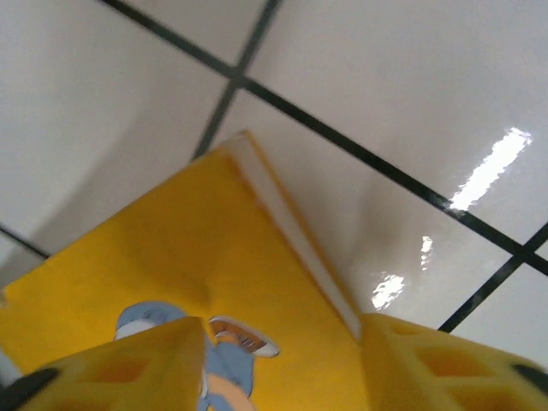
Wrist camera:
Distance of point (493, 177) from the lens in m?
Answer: 0.094 m
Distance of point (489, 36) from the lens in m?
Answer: 0.084 m
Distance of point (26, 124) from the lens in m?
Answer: 0.118 m
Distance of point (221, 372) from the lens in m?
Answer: 0.117 m
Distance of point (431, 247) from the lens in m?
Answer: 0.105 m
